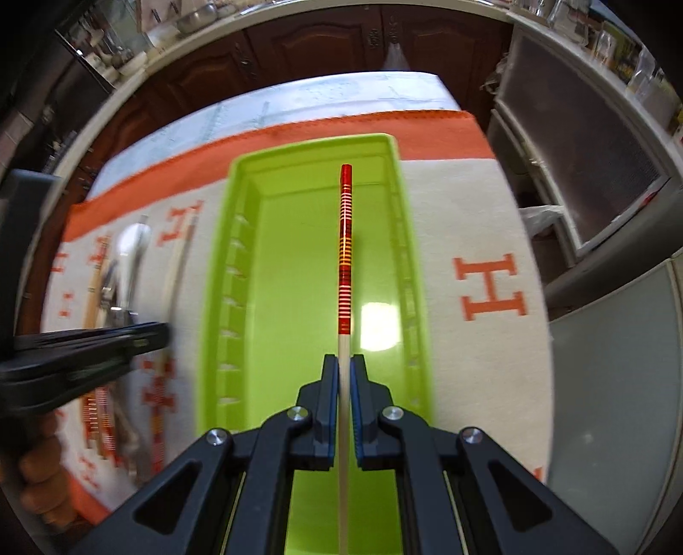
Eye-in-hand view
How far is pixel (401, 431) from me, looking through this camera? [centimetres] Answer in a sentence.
The camera is separated from pixel (401, 431) by 6.9 cm.
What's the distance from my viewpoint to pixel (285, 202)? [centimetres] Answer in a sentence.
From the viewpoint of this photo, pixel (285, 202) is 19.4 cm away.
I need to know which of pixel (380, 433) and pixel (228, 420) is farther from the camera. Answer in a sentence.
In this photo, of pixel (380, 433) and pixel (228, 420), the more distant one is pixel (228, 420).
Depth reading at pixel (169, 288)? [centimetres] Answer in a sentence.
Pixel (169, 288) has a depth from the camera of 18.7 cm.
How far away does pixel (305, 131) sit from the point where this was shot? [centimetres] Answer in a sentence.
The z-distance from the camera to pixel (305, 131) is 22.6 cm.
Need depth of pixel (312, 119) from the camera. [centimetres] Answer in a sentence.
The depth at pixel (312, 119) is 24.0 cm.
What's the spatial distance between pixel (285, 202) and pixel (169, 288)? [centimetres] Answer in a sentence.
Pixel (169, 288) lies at a distance from pixel (285, 202) of about 12.3 cm.
